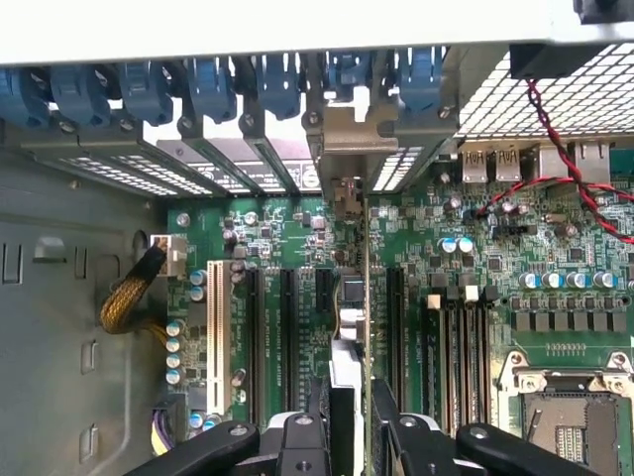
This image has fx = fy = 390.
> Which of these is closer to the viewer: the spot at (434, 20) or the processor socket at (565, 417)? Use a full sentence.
Between the spot at (434, 20) and the processor socket at (565, 417), the one closer to the camera is the spot at (434, 20).
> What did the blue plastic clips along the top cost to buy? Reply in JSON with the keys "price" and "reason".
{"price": null, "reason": "The photo can't show what the clips cost."}
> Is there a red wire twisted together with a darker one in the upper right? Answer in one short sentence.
Yes, a red wire is twisted with a darker one there.
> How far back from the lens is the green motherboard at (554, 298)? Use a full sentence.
The picture puts the green motherboard at (554, 298) at a depth of 8.6 in.
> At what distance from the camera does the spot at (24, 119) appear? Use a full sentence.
The spot at (24, 119) lies at roughly 4.7 in from the camera.
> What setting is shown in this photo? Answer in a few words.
Inside an open computer case
